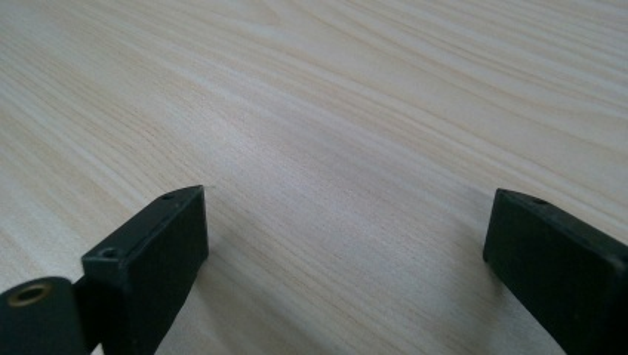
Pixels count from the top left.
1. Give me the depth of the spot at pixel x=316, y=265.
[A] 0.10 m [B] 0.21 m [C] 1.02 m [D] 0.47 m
[A] 0.10 m
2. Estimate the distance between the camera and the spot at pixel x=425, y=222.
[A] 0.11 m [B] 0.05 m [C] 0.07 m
[A] 0.11 m
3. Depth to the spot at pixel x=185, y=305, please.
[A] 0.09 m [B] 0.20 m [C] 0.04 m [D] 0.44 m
[A] 0.09 m
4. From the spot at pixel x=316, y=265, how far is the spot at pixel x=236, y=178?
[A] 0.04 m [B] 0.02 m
[A] 0.04 m
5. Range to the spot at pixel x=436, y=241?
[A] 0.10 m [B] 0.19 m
[A] 0.10 m
